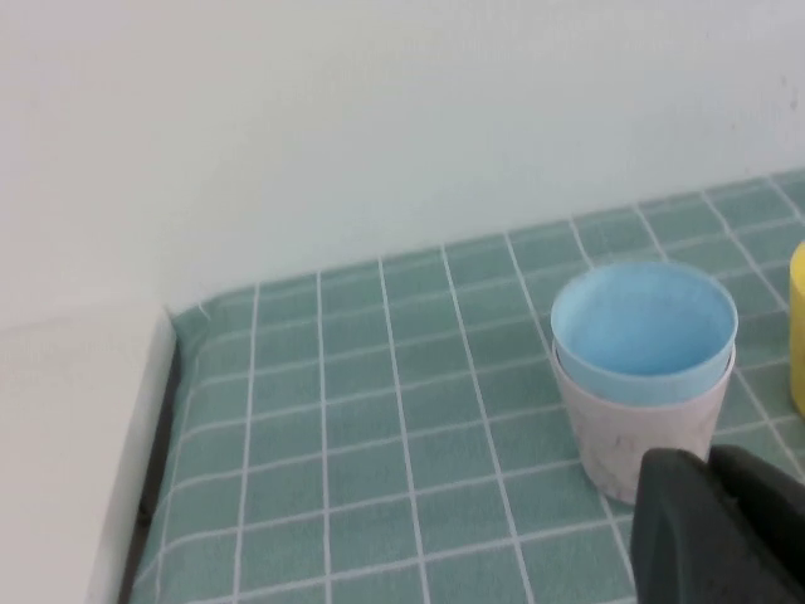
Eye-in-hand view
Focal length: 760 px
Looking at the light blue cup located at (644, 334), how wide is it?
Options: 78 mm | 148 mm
78 mm
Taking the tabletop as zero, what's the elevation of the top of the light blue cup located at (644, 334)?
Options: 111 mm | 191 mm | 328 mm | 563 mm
111 mm
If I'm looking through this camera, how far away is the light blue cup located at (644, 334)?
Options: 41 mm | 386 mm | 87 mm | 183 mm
386 mm
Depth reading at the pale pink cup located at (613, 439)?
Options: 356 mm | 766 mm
356 mm
